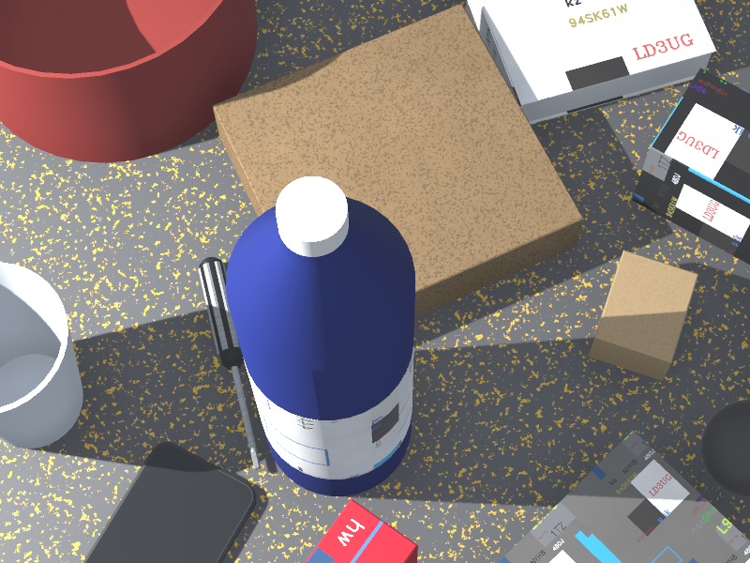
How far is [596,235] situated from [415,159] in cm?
12.7

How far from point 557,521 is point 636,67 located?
30.1cm

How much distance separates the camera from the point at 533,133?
0.938 m

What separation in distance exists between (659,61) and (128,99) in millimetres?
338

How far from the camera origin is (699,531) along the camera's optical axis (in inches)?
33.72

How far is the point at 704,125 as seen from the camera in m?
0.903

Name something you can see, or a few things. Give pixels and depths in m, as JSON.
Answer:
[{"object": "screwdriver", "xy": [225, 335], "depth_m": 0.920}]

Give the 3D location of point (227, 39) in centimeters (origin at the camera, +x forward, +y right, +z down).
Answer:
(93.3, -9.1, -14.9)

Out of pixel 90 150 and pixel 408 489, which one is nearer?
pixel 408 489

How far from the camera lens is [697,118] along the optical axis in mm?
905

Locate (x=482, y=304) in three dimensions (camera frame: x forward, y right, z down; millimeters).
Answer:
(942, 67, 14)

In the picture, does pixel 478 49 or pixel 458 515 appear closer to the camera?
pixel 458 515

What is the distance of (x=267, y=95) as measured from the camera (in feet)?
3.119

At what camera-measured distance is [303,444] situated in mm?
803

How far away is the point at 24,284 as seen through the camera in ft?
2.779

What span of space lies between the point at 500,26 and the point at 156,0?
0.771 feet

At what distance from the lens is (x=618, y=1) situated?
98.7cm

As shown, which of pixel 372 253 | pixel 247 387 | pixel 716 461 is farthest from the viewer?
pixel 247 387
